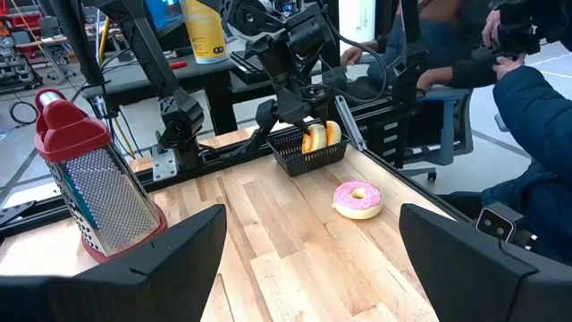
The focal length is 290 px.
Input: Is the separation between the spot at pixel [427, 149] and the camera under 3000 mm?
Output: yes
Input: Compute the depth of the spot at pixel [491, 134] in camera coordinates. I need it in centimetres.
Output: 212.3 cm
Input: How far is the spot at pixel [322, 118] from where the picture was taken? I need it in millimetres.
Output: 578 mm
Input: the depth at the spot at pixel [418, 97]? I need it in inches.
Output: 32.2 in
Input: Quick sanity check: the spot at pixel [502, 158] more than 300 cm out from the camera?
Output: no
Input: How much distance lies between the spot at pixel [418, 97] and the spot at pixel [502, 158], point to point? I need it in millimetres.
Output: 1484 mm
